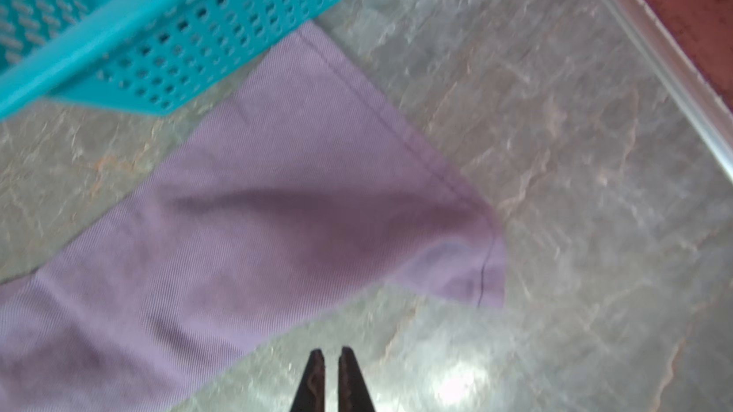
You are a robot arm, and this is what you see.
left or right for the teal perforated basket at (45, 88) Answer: left
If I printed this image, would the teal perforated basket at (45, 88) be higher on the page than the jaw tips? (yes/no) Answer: yes
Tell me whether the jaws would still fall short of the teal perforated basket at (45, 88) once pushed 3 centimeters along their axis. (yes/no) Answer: yes
